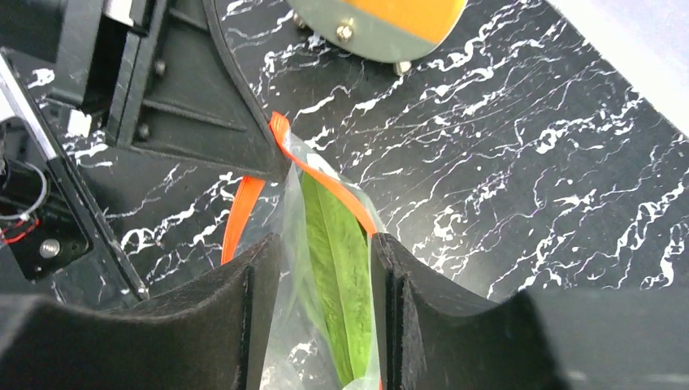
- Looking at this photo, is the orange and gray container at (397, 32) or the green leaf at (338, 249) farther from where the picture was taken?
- I think the orange and gray container.
